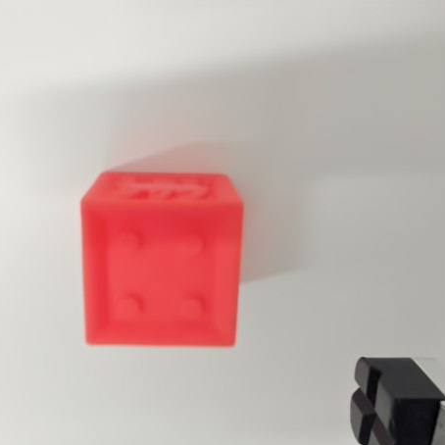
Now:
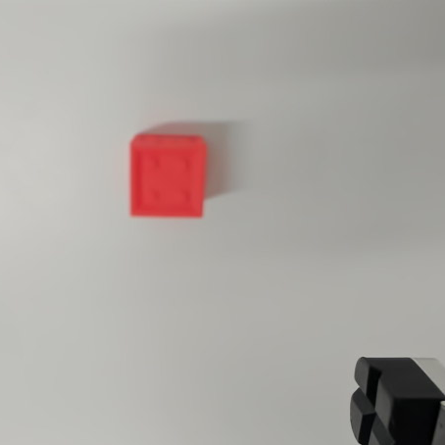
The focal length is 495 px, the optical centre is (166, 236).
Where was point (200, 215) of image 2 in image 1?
[232, 342]
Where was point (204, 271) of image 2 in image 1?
[231, 406]
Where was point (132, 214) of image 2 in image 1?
[92, 342]
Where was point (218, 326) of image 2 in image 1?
out of view
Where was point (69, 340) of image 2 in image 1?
out of view
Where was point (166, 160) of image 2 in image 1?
[158, 234]
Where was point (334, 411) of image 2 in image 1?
out of view
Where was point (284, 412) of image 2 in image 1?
out of view
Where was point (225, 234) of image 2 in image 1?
[270, 345]
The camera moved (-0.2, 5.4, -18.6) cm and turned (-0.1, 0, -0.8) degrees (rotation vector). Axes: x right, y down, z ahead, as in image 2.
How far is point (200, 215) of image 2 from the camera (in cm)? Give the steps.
Same point in image 1: (232, 342)
Lens distortion: small
Corrected for the turn = (232, 342) rotated by (0.1, 0, 0.8) degrees = (230, 342)
Disparity in y = 342 − 215 = 127 px
Pixels from centre = 342 − 236 = 106 px
Depth = (focal length × move down − pixels from centre × move ahead) / disparity = (495 × 5.4 − 106 × (-18.6)) / 127 = (2673 − (-1971.6)) / 127 = 4644.6 / 127 = 36.6 cm
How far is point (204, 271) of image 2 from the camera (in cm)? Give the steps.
Same point in image 1: (231, 406)
Lens distortion: small
Corrected for the turn = (231, 406) rotated by (0.1, 0, 0.8) degrees = (229, 406)
Disparity in y = 406 − 271 = 135 px
Pixels from centre = 406 − 236 = 170 px
Depth = (focal length × move down − pixels from centre × move ahead) / disparity = (495 × 5.4 − 170 × (-18.6)) / 135 = (2673 − (-3162)) / 135 = 5835 / 135 = 43.2 cm
